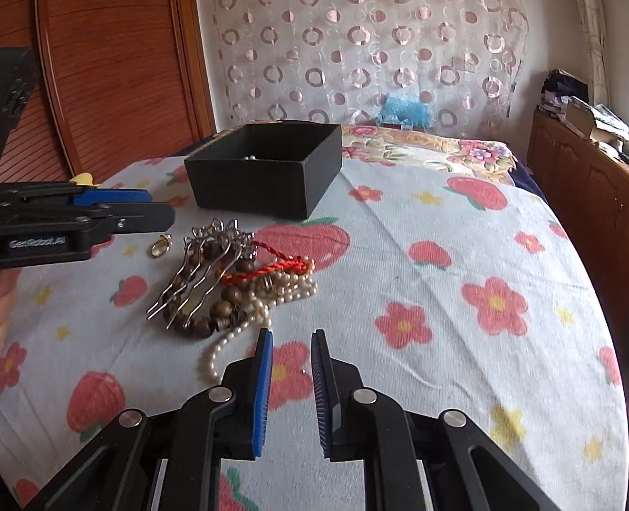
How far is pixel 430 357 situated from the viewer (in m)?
0.151

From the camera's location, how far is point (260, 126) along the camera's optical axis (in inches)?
13.46

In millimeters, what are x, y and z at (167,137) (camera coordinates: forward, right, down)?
(1126, -651, -541)

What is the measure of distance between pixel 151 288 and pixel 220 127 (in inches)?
95.85

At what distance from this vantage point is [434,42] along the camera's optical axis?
1.450 meters

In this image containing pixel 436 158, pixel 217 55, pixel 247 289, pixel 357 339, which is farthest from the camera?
pixel 217 55

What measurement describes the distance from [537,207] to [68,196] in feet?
1.514

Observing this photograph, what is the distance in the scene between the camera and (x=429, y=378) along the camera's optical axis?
141 mm

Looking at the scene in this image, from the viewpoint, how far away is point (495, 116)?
159.3 centimetres

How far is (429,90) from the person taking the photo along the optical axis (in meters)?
1.696

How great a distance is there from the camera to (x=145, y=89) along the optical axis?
92.4 cm

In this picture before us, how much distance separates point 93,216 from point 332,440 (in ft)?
0.453

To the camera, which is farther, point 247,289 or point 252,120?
point 252,120

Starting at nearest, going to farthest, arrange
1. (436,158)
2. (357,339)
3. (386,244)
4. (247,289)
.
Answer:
(357,339) → (247,289) → (386,244) → (436,158)

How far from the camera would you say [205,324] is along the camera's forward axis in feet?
0.541

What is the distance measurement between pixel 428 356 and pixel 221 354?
4.72 inches

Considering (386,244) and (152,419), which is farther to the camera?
(386,244)

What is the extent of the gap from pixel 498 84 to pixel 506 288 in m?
2.065

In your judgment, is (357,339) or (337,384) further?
(357,339)

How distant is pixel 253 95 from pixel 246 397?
2.382 meters

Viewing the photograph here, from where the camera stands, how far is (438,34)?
140.3 centimetres

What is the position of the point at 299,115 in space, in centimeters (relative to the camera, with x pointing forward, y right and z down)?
(206.0, -10.1, -106.9)

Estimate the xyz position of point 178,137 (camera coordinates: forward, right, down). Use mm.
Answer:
(1193, -630, -566)
